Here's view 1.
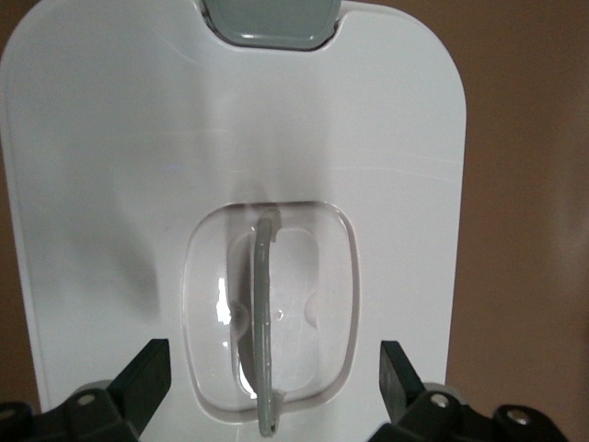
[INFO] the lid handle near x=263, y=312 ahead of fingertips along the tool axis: 3cm
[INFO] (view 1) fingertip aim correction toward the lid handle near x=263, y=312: Left by 1cm, up by 1cm
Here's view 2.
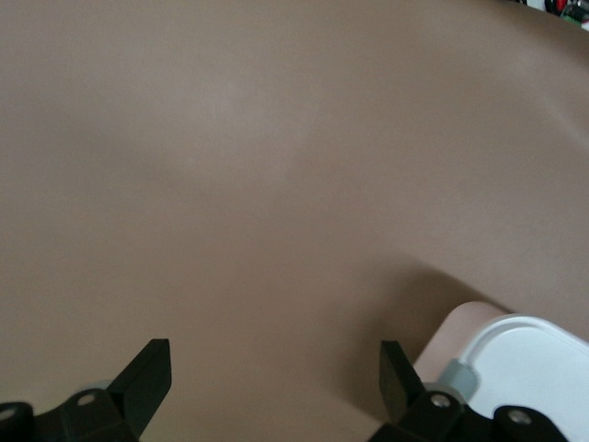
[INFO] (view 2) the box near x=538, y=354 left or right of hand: Right
